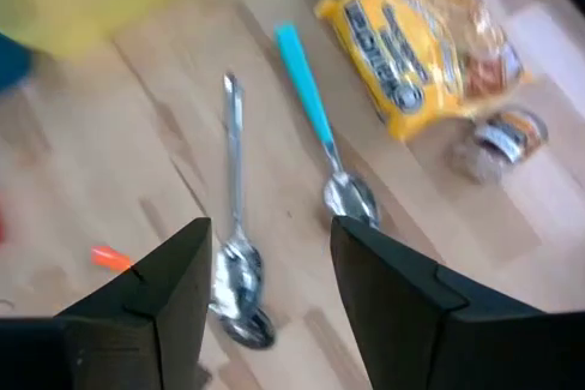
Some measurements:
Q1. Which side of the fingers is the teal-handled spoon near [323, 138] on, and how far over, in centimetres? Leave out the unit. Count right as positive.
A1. +5.5

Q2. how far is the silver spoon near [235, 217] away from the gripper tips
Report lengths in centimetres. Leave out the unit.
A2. 22.4

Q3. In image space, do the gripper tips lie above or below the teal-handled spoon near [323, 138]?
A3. below

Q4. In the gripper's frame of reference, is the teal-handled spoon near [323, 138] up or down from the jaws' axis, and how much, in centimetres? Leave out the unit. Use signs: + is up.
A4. -3.3

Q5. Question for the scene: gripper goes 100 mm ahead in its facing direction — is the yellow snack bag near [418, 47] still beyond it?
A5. yes

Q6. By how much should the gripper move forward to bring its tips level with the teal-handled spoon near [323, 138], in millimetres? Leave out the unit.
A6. 216

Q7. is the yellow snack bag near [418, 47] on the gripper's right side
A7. yes

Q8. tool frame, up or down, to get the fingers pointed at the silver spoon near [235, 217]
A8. down

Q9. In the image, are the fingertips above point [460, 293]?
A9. yes

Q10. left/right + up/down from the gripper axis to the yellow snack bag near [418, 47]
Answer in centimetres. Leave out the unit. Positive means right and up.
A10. +12.3, +4.0

